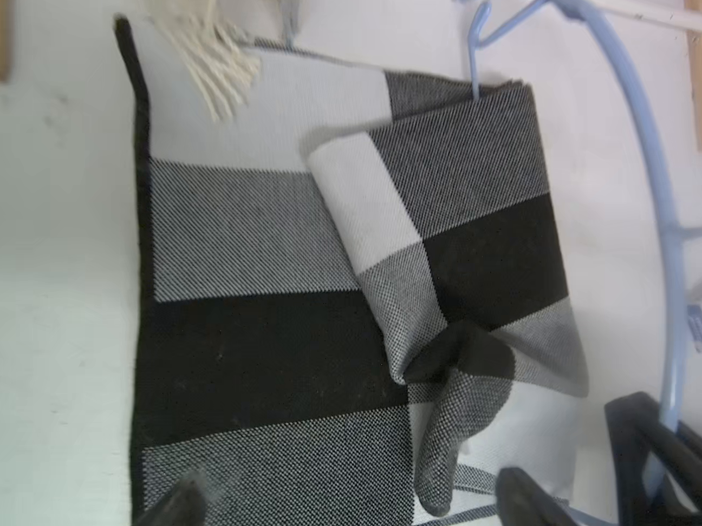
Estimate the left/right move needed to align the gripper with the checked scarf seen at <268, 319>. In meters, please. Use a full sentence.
The TCP must translate sideways to align with the checked scarf seen at <268, 319>, by 0.053m left.

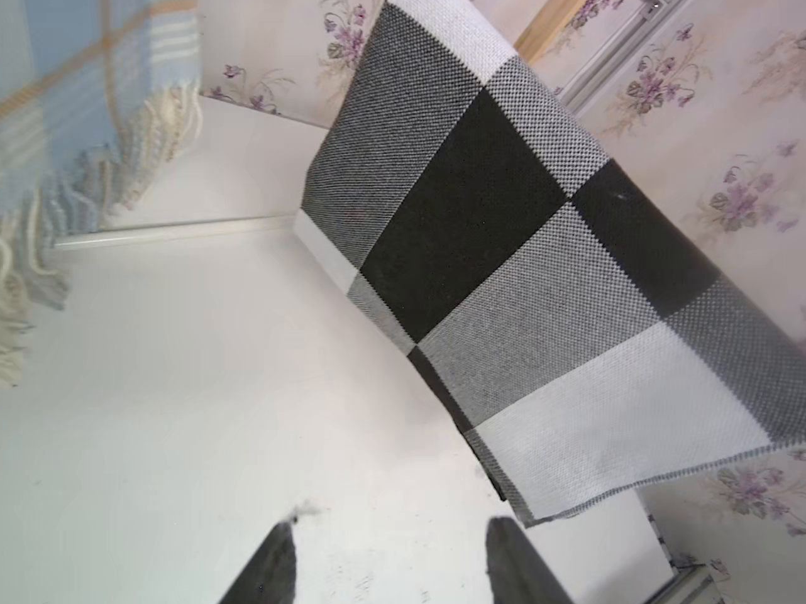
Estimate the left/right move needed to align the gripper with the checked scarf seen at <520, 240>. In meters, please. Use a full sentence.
The TCP must translate sideways to align with the checked scarf seen at <520, 240>, by 0.067m right.

